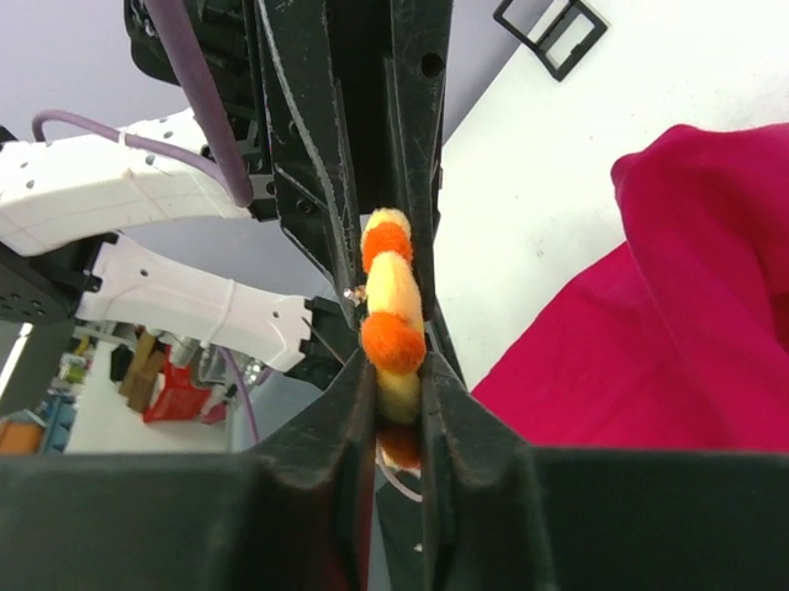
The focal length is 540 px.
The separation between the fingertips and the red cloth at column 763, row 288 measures 23.1 cm.
